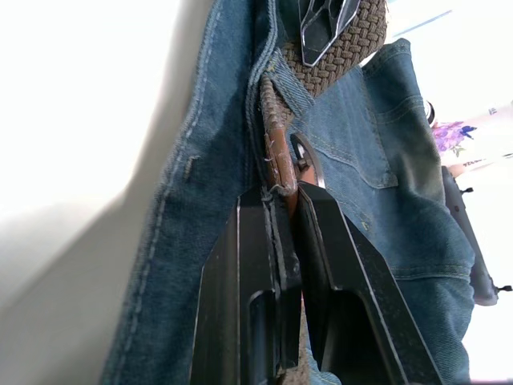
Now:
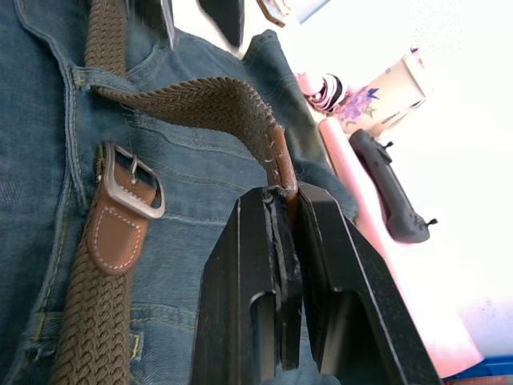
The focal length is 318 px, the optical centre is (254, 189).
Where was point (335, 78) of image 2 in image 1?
[429, 104]
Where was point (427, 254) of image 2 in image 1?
[487, 319]
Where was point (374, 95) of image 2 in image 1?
[469, 133]
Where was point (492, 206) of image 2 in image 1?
out of view
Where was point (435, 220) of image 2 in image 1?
[509, 288]
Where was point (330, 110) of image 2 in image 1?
hidden
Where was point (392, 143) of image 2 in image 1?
[472, 189]
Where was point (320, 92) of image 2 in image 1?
hidden
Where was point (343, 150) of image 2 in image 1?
hidden
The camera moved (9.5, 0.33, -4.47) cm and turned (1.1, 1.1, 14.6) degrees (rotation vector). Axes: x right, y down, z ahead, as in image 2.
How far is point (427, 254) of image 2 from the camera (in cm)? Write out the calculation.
Match in image 1: (487, 319)
Lens distortion: small
Without the rotation = (487, 319) rotated by (-1.1, -1.1, -14.6) degrees = (505, 262)
Parallax in x = 505 − 427 = 78 px
Pixels from centre = 505 − 254 = 251 px
Depth = (focal length × move right − pixels from centre × move ahead) ÷ parallax = (318 × 9.5 − 251 × (-4.47)) ÷ 78 = (3021 − (-1121.97)) ÷ 78 = 4142.97 ÷ 78 = 53.1 cm
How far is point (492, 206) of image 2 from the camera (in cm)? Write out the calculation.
Match in image 1: out of view, so can't triangulate
Depth ≈ 48.2 cm
